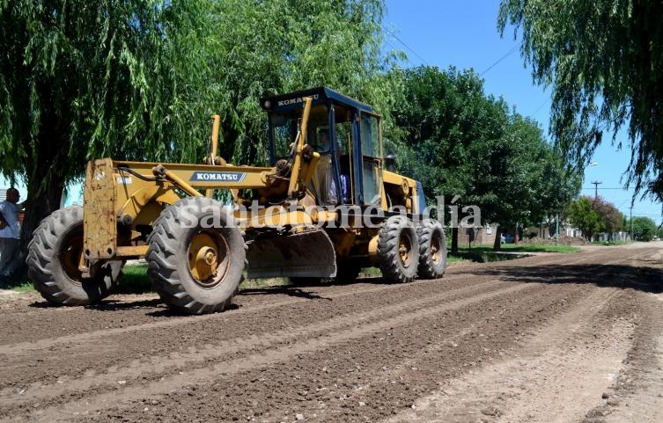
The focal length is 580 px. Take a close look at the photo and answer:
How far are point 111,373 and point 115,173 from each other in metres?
3.24

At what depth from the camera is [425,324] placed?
259 inches

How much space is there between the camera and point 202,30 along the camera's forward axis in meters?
12.3

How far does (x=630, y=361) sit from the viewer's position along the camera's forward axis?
5309 millimetres

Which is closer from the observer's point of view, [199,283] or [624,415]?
[624,415]

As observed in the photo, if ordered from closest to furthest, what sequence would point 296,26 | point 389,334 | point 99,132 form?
point 389,334 → point 99,132 → point 296,26

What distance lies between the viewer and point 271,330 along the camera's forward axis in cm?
606

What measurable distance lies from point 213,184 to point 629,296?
744 centimetres

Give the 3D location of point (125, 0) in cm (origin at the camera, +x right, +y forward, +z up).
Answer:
(-370, 1039, 379)

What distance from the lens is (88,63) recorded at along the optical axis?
999 centimetres

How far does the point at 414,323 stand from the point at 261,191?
3.82m

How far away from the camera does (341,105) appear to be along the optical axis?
33.7 ft

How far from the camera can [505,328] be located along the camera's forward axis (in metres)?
6.60

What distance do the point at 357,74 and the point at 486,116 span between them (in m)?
10.00

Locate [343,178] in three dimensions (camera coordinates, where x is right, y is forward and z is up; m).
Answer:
(0.23, 10.60, 0.61)

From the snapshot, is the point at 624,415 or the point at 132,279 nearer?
the point at 624,415

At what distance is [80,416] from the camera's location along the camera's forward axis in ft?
11.4

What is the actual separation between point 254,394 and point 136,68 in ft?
25.7

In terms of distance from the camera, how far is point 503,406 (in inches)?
155

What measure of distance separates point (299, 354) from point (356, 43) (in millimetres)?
14130

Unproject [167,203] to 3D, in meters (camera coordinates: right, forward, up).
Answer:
(-2.18, 7.70, 0.11)

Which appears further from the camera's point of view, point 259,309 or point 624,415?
point 259,309

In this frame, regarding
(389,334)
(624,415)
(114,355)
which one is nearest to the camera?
(624,415)
